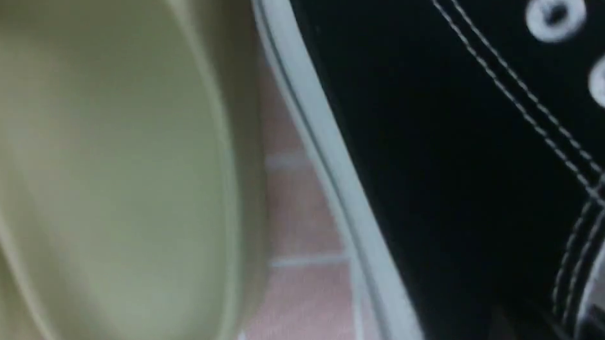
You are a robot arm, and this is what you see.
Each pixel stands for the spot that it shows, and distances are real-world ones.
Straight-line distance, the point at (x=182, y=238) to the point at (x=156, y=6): 82mm.
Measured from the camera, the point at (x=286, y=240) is 233mm away.
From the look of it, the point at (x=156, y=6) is 201mm from the camera.
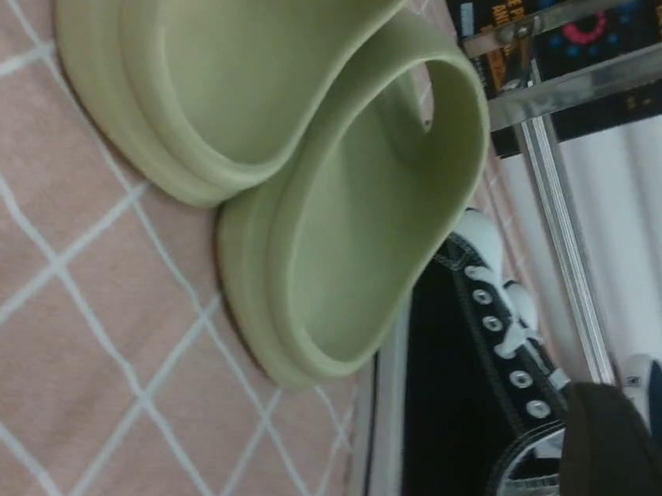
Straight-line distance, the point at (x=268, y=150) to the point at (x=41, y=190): 79mm.
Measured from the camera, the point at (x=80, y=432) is 193mm away.
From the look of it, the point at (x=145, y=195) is 237mm from the camera.
